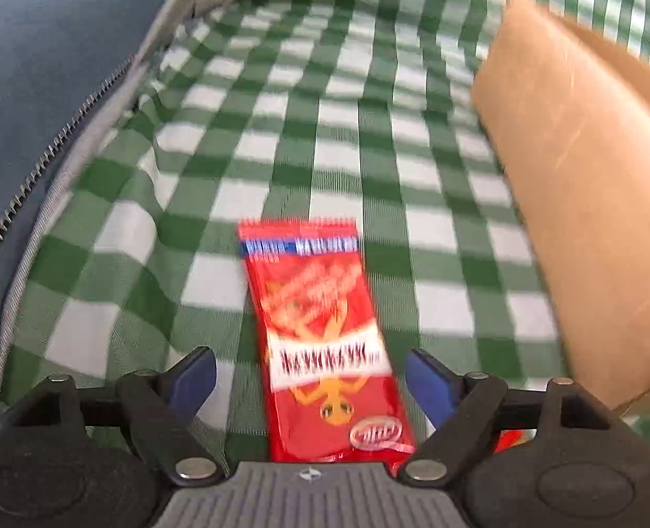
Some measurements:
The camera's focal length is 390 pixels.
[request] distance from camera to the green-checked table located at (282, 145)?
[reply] Looks like 10.7 inches.
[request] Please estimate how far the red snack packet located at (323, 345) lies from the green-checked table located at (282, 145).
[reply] The distance is about 6.4 inches.
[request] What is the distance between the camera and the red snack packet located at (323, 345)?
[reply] Roughly 6.7 inches from the viewpoint.
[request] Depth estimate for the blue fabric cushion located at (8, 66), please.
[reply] Somewhere near 5.1 inches.
